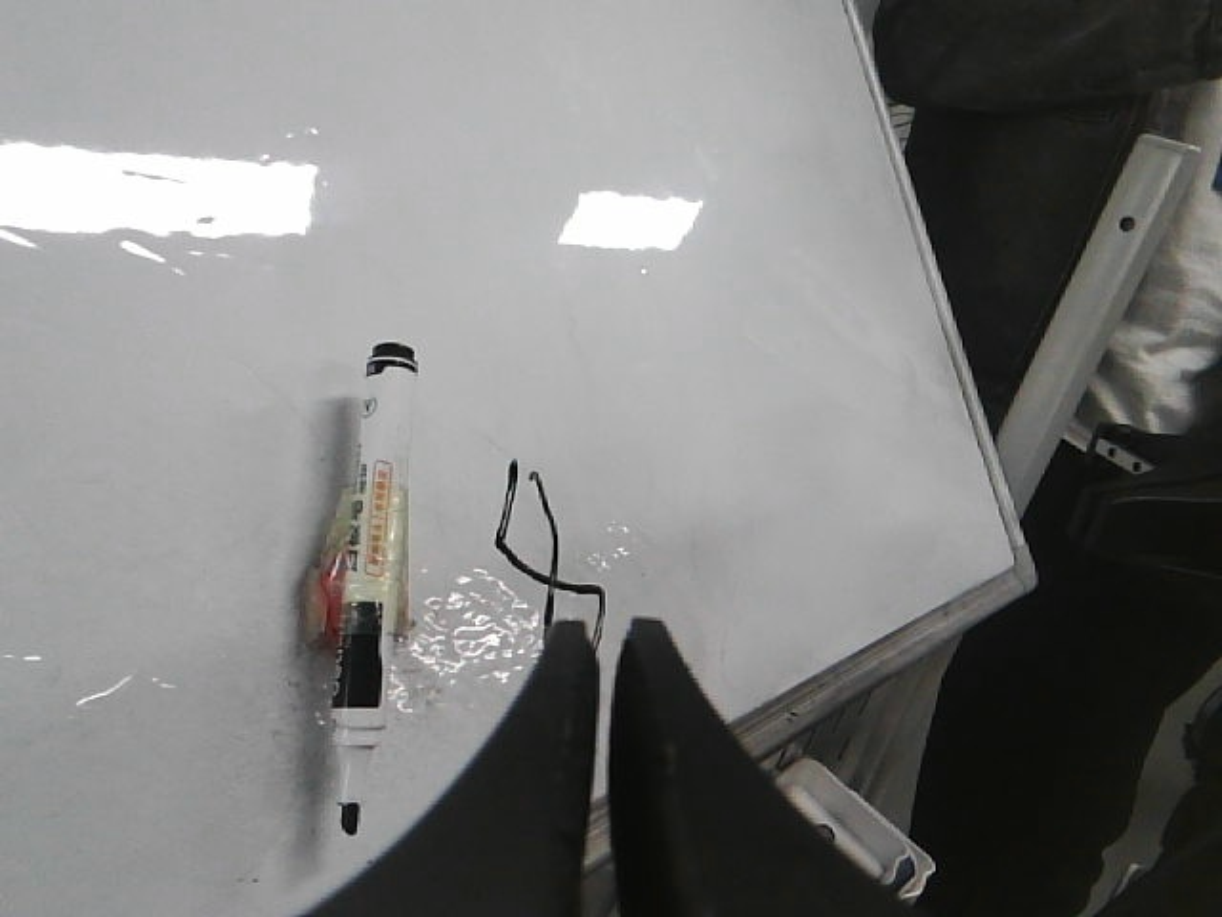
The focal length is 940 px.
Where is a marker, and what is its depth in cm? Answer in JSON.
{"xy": [371, 602], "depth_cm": 27.0}
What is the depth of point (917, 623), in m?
0.55
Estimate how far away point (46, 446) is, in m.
0.24
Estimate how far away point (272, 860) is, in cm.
25.8
